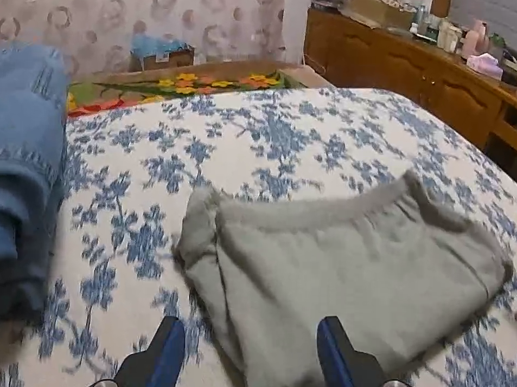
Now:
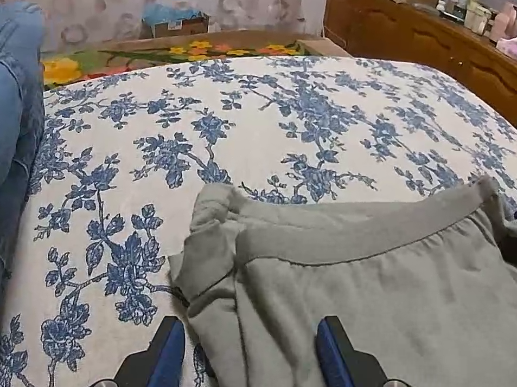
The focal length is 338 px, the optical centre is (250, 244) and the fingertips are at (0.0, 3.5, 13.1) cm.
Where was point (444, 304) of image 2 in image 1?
[371, 263]
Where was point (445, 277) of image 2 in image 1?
[371, 244]
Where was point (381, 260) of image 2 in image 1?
[318, 232]
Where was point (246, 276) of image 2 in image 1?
[222, 237]
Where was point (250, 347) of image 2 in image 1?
[228, 283]
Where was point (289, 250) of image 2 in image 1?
[252, 220]
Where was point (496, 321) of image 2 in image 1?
[417, 275]
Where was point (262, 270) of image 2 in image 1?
[233, 232]
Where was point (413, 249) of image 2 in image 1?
[344, 225]
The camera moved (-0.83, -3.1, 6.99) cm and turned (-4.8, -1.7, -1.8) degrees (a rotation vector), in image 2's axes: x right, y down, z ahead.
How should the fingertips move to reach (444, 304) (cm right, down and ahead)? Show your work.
Match in image 1: (371, 263)
Lens distortion: too large to triangulate
Depth ≈ 13.7 cm
Right of the camera ≈ 9.1 cm
Down from the camera ≈ 2.8 cm
Offset = (right, down, depth) - fingertips = (9.1, 2.8, 13.7) - (0.0, 3.5, 13.1) = (9.1, -0.7, 0.6) cm
Between the fingers? no
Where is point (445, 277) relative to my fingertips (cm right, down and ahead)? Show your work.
Match in image 1: (371, 244)
Lens distortion: too large to triangulate
Depth ≈ 14.7 cm
Right of the camera ≈ 9.7 cm
Down from the camera ≈ 1.7 cm
Offset = (right, down, depth) - fingertips = (9.7, 1.7, 14.7) - (0.0, 3.5, 13.1) = (9.7, -1.8, 1.6) cm
Between the fingers? no
